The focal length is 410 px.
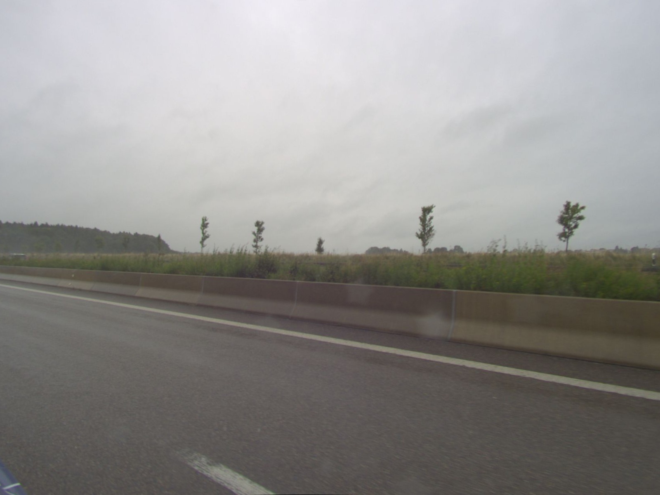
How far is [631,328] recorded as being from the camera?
546 centimetres

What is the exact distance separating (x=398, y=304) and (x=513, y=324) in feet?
6.30

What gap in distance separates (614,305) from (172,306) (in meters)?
10.0

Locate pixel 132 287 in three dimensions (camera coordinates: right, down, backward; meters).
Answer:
(-6.65, 1.30, -13.47)

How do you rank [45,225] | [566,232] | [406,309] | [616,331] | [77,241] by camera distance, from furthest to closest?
[77,241], [566,232], [406,309], [616,331], [45,225]

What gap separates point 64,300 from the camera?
13139 millimetres

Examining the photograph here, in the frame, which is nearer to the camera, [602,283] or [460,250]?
[602,283]

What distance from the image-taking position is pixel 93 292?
14.9m

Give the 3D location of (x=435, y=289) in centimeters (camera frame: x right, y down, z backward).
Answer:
(180, 71, -722)

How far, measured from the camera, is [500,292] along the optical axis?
6.73 metres

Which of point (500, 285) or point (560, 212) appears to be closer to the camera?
point (500, 285)

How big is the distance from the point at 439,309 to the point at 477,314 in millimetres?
628

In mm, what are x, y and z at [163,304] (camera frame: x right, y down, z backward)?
(-4842, 1620, -11684)

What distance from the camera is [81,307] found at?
10952 mm

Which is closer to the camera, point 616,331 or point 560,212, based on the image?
point 616,331

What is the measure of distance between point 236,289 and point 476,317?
589 centimetres

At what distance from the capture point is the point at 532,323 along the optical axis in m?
6.18

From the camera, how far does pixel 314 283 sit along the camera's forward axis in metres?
9.78

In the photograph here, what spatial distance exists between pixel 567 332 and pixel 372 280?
3.54 meters

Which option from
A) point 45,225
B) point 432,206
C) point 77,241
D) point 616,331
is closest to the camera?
point 45,225

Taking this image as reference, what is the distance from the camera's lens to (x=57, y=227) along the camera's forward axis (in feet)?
11.7

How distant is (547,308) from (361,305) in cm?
314

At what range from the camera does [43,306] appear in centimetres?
1151
